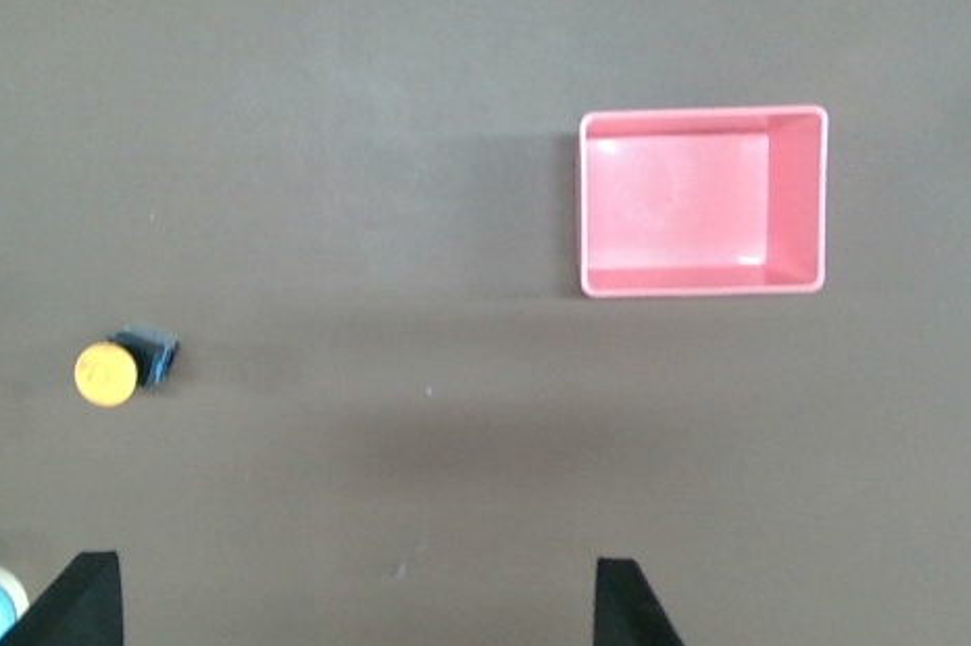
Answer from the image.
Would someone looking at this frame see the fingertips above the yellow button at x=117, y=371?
no
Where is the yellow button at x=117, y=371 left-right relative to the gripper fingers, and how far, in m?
left: 0.172
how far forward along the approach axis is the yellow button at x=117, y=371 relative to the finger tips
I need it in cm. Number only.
33.0
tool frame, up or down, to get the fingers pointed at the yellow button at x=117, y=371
down
